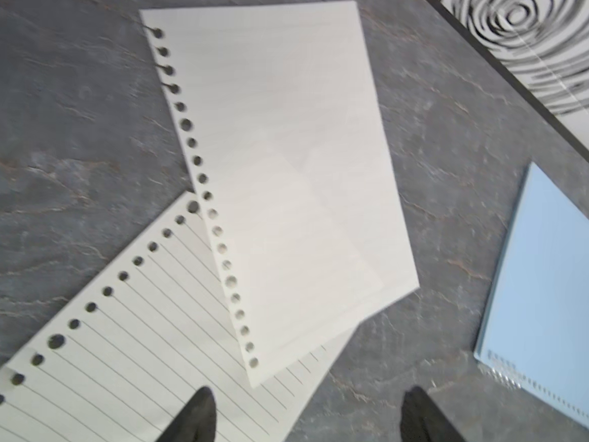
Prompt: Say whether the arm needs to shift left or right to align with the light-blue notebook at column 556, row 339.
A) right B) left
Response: A

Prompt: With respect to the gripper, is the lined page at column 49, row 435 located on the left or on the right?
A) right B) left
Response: B

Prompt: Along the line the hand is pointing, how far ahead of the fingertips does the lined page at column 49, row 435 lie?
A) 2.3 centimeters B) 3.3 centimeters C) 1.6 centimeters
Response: B

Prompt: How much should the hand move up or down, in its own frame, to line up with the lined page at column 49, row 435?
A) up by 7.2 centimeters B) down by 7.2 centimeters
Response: B

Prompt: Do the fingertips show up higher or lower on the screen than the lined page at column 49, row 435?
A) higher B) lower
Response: A

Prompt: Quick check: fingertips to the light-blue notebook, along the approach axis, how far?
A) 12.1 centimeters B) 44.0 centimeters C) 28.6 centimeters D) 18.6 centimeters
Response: D

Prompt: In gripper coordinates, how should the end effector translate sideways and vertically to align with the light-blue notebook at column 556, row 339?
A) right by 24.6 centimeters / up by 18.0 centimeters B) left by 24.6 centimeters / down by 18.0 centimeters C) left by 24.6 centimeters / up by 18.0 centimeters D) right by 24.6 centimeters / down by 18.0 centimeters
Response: D

